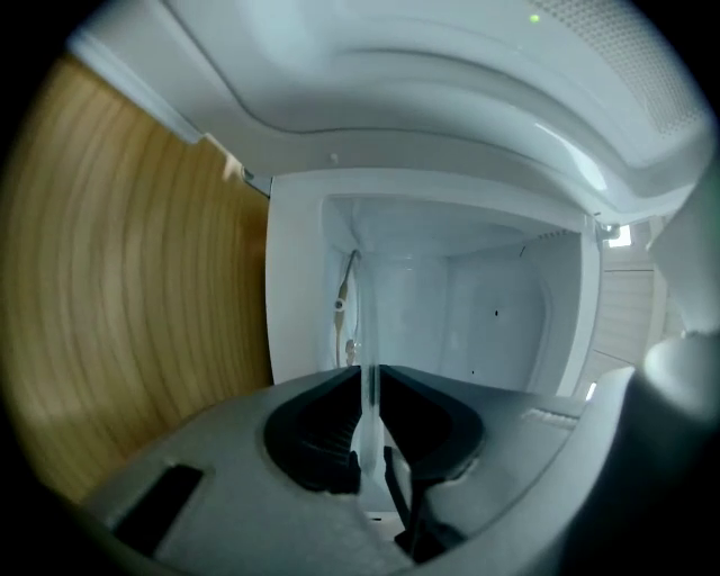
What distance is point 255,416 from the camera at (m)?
Roughly 0.046 m from the viewpoint.
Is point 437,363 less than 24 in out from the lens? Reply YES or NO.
YES.
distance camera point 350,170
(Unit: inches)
Around 2.7 in.
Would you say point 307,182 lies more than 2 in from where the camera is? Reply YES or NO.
YES.
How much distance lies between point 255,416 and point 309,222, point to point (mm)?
That's roughly 86 mm.
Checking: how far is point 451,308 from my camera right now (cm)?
Roughly 29.6 cm from the viewpoint.
